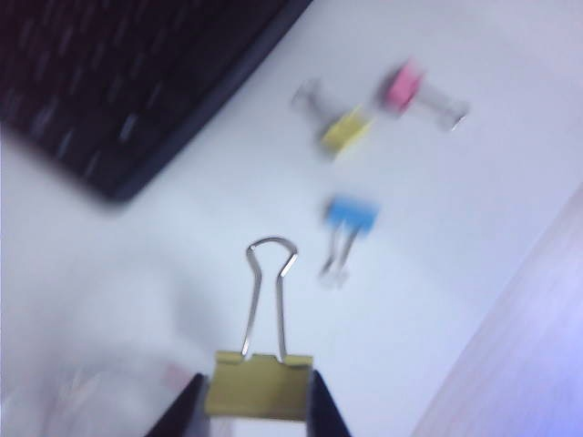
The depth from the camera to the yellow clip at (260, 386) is 4.2 inches.
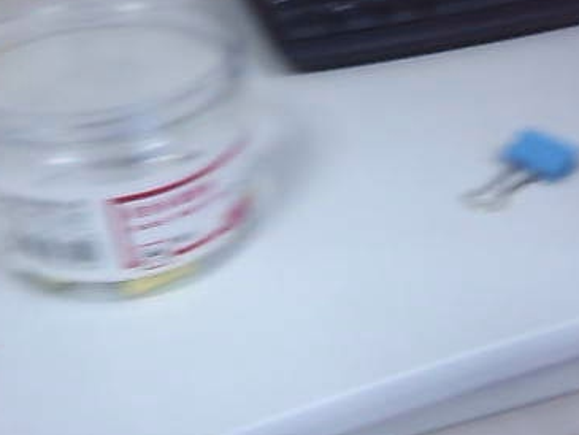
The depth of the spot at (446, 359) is 8.3 inches.
